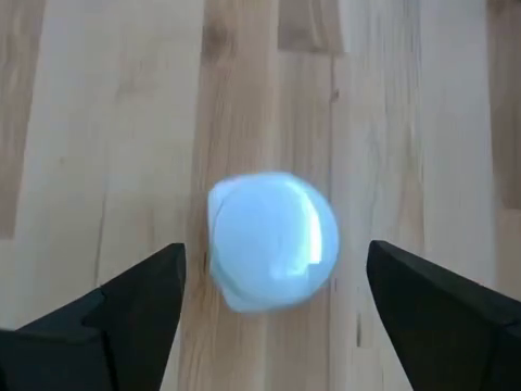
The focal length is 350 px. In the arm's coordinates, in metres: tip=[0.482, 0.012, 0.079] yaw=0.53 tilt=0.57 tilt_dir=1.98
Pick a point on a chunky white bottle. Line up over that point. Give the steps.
Chunky white bottle: at (270, 217)
Where the gripper would land: (277, 258)
Offset right in the picture ≈ -0.002 m
Offset up in the picture ≈ 0.013 m
Picture right, in the arm's axes = (cos(yaw), sin(yaw)) = (cos(0.53), sin(0.53)) = (0.863, 0.506)
Picture up, in the arm's axes = (-sin(yaw), cos(yaw)) = (-0.506, 0.863)
Move = offset right * picture right + offset up * picture up = -0.002 * (0.863, 0.506) + 0.013 * (-0.506, 0.863) = (-0.008, 0.010) m
Target = tip + move = (0.482, 0.012) + (-0.008, 0.010) = (0.474, 0.022) m
Length of the move = sqrt((-0.008)^2 + 0.010^2) = 0.013 m
Lined up before moving (within 0.02 m)? 0.013 < 0.02, so yes
